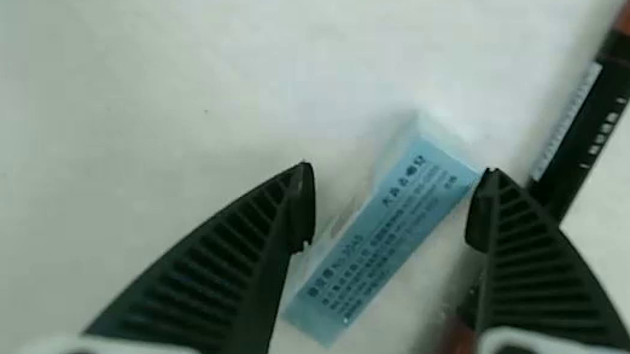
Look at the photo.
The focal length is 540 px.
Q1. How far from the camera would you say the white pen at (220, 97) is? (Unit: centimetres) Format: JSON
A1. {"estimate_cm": null}

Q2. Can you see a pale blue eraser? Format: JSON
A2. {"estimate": true}

